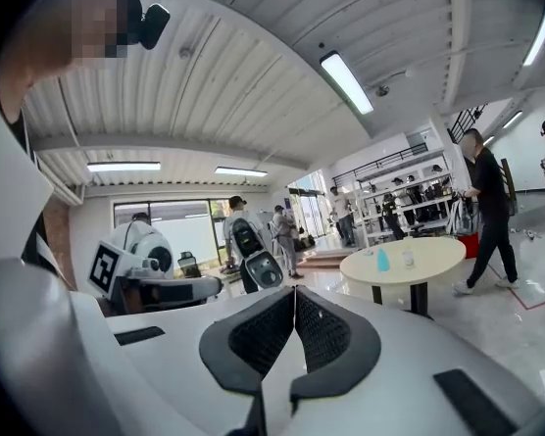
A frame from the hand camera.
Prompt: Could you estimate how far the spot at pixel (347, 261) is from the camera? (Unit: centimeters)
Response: 120.8 cm

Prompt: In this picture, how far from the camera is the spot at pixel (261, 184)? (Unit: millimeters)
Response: 5214 mm

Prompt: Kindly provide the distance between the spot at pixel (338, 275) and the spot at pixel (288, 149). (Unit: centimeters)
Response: 294.1 cm

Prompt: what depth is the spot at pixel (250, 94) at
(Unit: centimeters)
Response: 156.2 cm

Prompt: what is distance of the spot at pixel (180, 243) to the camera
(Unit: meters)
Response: 3.848 m

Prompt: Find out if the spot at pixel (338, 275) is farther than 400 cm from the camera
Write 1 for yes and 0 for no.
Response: 0

